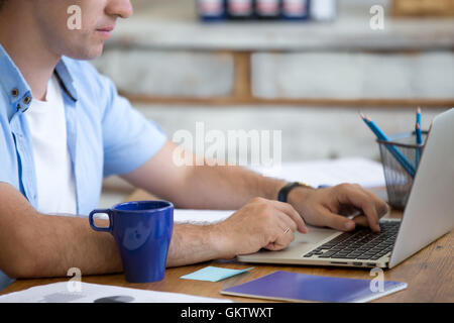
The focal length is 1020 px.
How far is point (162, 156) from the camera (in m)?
1.847
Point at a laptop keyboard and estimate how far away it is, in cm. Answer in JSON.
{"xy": [359, 243], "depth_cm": 137.6}
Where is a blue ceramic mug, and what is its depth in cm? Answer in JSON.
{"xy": [140, 236], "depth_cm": 122.1}
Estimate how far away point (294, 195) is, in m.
1.593
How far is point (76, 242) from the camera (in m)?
1.293
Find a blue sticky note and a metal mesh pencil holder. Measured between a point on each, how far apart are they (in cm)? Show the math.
Blue sticky note: pixel (213, 274), depth ≈ 127.3 cm
Metal mesh pencil holder: pixel (401, 166), depth ≈ 157.0 cm
Difference across the image ≈ 31.6 cm
Depth difference = 157.0 - 127.3 = 29.7 cm
Straight-line distance = √(difference across the image² + depth difference²) = √(31.6² + 29.7²) = 43.4 cm
